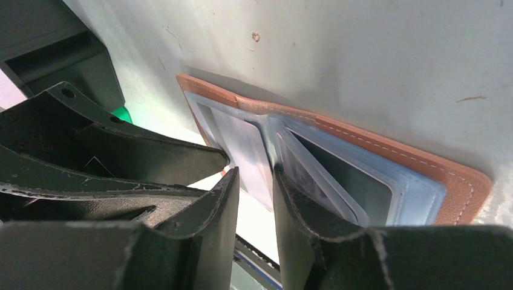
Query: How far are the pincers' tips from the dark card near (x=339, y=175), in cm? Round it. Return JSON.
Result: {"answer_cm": 5}
